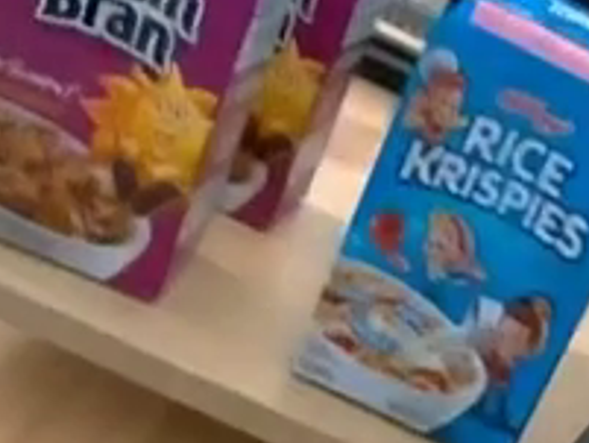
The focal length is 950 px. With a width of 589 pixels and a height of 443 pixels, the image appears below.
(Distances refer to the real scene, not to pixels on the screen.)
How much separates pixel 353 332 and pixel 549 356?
0.06 m

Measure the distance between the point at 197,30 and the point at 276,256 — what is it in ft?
0.38

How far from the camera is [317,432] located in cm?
29.2

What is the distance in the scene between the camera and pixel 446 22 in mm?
259

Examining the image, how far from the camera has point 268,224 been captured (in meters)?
0.39

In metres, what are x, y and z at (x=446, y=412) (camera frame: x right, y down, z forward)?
(0.047, 0.060, 0.295)

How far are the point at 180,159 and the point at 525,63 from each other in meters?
0.11

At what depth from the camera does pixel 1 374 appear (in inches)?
13.54

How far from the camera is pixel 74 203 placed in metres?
0.32

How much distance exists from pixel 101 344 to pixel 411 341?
92 mm

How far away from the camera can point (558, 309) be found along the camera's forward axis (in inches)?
10.72

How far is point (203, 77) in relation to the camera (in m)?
0.29

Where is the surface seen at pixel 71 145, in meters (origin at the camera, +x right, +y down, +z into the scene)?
(-0.062, -0.021, 0.307)

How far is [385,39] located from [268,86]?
1.504 feet

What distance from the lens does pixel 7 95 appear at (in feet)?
1.00

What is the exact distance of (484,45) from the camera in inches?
10.07

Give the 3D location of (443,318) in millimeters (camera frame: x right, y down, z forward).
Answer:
(45, 29, 285)
